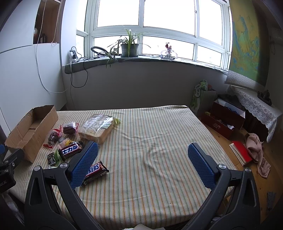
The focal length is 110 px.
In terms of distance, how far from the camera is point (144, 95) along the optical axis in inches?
33.17

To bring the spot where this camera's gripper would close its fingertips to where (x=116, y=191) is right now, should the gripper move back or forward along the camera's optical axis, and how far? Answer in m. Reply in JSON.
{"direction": "forward", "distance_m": 0.044}

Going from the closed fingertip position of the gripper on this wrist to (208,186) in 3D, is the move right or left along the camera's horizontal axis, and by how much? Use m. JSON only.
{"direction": "right", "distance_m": 0.049}

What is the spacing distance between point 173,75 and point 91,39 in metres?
1.21

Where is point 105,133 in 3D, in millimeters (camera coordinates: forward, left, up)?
(299, 106, -62)

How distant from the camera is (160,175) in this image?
0.692ft

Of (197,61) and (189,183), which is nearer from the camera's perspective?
(189,183)

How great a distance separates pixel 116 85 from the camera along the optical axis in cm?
77.4

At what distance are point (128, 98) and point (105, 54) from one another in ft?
2.68

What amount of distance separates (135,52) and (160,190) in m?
0.84

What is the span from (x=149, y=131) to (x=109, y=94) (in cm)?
56.1

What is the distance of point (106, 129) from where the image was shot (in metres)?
0.31

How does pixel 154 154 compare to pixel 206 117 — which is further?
pixel 206 117

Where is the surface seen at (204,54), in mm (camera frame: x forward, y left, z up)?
(1411, -1049, 953)

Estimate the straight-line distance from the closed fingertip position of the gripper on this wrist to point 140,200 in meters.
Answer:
0.14

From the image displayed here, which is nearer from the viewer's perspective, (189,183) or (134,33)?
(189,183)

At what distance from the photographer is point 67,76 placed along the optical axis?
67.6cm

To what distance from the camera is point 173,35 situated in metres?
1.23

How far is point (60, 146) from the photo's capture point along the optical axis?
0.25m

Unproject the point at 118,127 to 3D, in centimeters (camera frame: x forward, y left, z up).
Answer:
(35.5, 7.6, -5.2)

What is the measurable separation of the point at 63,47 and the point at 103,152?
0.89 m

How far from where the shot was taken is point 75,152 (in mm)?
239

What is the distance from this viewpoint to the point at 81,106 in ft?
2.65

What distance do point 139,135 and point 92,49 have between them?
1.36 m

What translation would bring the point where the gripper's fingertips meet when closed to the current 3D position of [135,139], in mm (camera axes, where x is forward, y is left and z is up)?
(181, 20, -45)

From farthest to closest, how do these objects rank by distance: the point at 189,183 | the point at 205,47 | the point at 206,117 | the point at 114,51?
the point at 205,47 → the point at 206,117 → the point at 114,51 → the point at 189,183

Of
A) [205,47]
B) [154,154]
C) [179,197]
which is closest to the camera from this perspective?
[179,197]
